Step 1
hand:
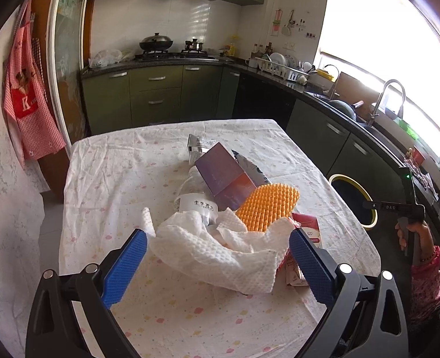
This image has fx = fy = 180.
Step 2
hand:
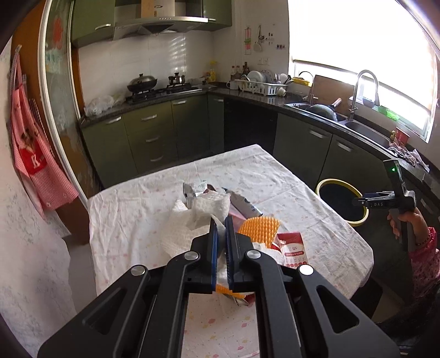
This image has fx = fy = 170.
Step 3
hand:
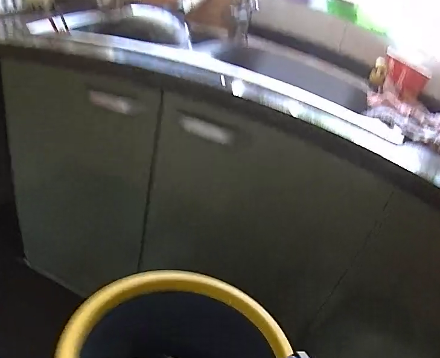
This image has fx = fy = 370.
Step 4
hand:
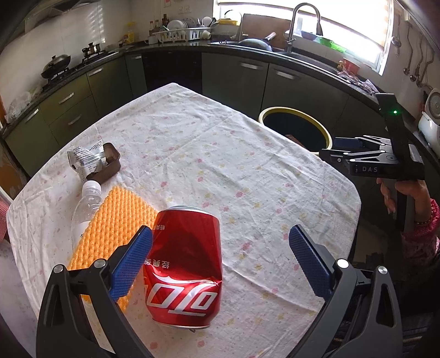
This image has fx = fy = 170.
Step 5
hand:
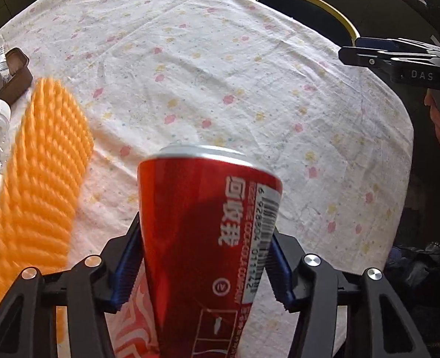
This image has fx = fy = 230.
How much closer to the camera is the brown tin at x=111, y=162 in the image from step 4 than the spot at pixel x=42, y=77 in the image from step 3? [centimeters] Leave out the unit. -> 44.2
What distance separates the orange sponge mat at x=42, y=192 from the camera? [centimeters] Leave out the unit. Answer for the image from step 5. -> 8.2
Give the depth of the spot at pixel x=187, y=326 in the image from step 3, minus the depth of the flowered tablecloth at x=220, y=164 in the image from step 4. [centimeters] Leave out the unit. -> 14.0
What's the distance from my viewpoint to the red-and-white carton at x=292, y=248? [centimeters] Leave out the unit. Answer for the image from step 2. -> 27.5
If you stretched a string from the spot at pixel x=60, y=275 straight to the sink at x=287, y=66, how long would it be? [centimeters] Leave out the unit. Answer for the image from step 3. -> 85.8
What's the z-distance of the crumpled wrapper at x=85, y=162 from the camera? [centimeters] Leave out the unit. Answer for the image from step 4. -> 19.4
